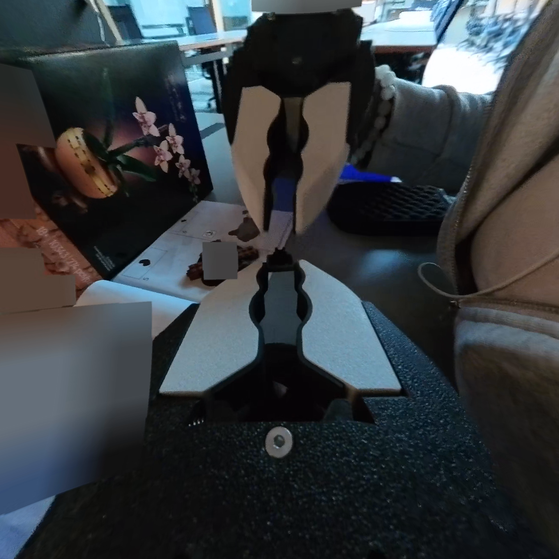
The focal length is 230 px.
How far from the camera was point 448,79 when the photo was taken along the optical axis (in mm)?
3647

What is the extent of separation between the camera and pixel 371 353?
0.07 meters

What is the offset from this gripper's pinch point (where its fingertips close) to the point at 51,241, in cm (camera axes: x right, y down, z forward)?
(-20.9, -2.6, 7.1)

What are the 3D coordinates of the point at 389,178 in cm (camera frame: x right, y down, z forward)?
(19.0, -17.5, 40.4)

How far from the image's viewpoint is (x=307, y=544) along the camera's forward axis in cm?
3.8

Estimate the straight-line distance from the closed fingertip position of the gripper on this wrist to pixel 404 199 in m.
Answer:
0.29

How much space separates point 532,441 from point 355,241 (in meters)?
0.24

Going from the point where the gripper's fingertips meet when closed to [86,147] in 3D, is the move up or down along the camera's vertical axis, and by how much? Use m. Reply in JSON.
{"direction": "up", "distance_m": 0.116}

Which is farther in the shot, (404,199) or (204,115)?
(204,115)

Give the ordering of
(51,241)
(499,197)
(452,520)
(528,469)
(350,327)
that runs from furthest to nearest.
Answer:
(51,241) > (499,197) > (528,469) > (350,327) > (452,520)

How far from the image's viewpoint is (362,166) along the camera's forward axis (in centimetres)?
25.4

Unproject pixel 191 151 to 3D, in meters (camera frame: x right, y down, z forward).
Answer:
(-0.130, -0.188, 0.346)

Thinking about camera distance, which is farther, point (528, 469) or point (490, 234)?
point (490, 234)

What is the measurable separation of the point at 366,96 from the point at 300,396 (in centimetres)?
19.9

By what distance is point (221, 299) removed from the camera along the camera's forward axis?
97mm

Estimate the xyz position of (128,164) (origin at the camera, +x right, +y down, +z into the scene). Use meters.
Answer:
(-0.170, -0.130, 0.264)

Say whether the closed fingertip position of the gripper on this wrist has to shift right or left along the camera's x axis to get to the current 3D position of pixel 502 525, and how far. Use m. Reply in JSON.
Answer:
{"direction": "right", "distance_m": 0.040}

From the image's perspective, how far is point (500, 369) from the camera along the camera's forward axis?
0.12m

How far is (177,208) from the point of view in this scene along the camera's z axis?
13.76 inches

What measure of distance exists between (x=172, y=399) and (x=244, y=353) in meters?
0.02

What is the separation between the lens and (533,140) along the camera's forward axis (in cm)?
12.3

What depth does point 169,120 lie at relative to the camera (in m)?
0.30

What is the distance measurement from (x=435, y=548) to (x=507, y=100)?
199mm

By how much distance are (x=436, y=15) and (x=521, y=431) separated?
123.86 inches

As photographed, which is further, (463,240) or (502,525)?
(463,240)

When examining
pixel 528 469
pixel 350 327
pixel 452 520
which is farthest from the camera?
pixel 528 469

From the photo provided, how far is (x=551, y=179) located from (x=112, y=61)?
0.35 m
